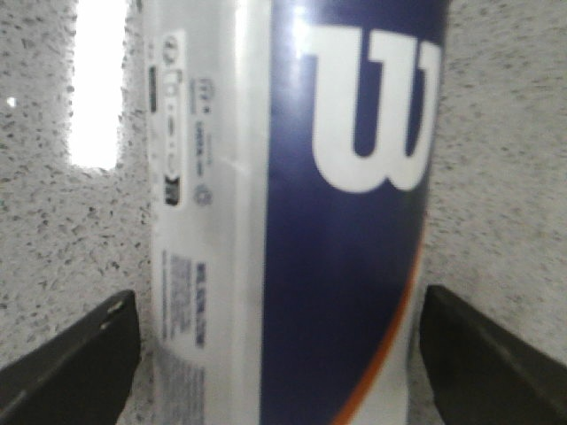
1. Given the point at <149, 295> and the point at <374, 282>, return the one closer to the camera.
The point at <374, 282>
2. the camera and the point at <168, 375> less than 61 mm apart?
No
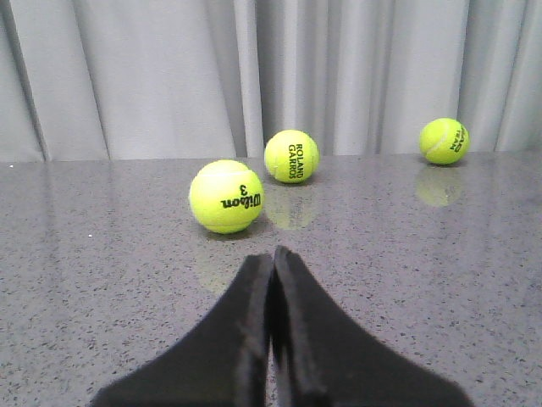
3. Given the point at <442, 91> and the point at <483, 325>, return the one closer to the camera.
The point at <483, 325>
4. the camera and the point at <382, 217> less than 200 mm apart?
No
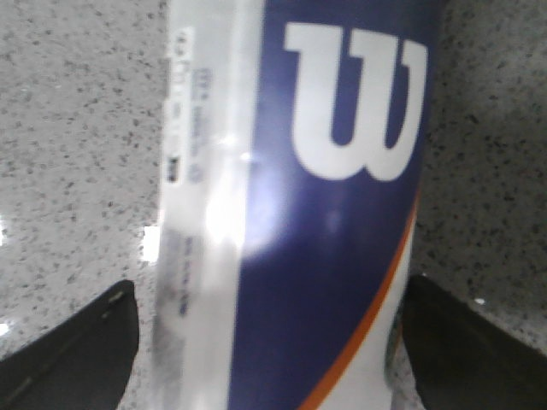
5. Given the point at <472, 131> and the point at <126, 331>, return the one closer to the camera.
The point at <126, 331>
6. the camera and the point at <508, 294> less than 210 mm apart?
Yes
